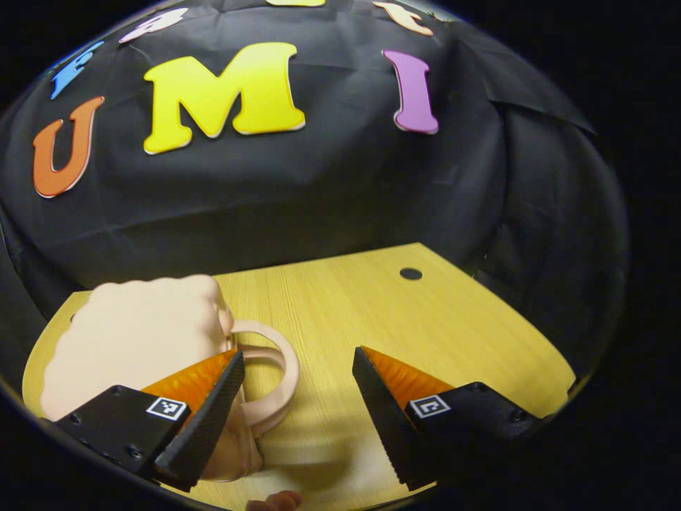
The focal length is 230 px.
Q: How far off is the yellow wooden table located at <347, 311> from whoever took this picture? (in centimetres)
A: The camera is 38.2cm from the yellow wooden table located at <347, 311>.
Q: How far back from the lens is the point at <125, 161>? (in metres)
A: Its depth is about 0.251m.
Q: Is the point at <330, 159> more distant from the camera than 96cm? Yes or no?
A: no
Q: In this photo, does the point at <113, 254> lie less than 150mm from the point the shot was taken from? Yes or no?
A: no
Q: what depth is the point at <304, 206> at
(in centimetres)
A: I'd estimate 43.7cm.
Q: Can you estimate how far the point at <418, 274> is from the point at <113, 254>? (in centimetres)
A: My estimate is 71.3cm.
